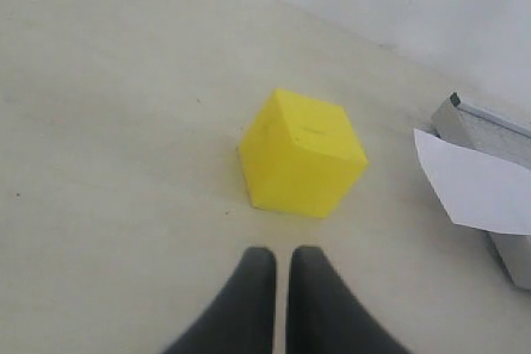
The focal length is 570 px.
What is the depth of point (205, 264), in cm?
34.0
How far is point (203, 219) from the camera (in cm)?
36.5
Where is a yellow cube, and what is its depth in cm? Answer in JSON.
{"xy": [301, 154], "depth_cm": 36.5}
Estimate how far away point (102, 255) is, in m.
0.310
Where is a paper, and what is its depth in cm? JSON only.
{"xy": [492, 193], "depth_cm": 50.5}
